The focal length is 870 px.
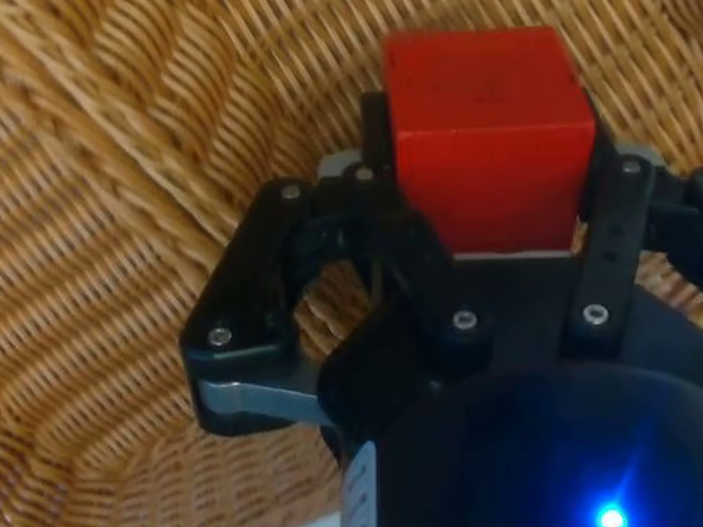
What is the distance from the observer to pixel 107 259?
0.36 metres

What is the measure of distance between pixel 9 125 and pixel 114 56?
0.277 ft

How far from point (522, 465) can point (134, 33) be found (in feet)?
0.68

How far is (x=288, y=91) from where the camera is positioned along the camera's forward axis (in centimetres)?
31.4

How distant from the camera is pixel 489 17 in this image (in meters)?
0.30

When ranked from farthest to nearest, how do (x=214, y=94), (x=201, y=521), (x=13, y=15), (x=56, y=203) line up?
(x=201, y=521) > (x=56, y=203) > (x=214, y=94) > (x=13, y=15)

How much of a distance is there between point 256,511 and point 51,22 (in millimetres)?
217

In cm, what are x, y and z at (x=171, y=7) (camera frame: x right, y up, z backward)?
(-5.8, 8.3, -28.5)

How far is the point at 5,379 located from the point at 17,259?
0.07 m

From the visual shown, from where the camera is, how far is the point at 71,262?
359 mm

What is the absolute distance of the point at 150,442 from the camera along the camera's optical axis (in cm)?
41.7

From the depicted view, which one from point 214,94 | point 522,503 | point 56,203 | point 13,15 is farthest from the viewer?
point 56,203

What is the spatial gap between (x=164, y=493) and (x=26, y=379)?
81mm

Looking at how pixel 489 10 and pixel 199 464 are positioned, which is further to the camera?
pixel 199 464

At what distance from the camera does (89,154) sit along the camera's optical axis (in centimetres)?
27.3

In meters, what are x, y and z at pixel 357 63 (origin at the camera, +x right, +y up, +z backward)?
(0.002, 0.070, -0.307)

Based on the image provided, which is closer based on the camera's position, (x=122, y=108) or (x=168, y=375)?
(x=122, y=108)

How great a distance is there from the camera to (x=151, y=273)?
0.36 m

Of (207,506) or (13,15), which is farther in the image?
(207,506)

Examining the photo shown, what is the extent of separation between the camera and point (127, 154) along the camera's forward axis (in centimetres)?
27.4

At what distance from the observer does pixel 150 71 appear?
27.2 cm

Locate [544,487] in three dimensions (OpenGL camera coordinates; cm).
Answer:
(2.3, -2.7, -10.7)

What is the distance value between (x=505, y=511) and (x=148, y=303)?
286mm
